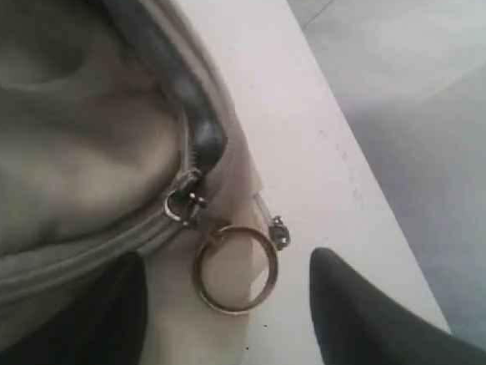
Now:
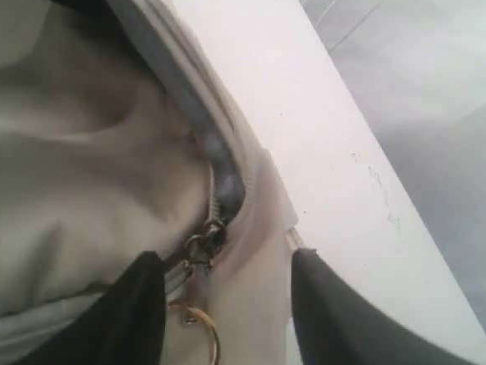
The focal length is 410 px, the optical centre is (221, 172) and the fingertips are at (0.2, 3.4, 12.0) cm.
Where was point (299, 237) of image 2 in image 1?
[263, 202]
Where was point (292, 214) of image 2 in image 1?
[257, 182]
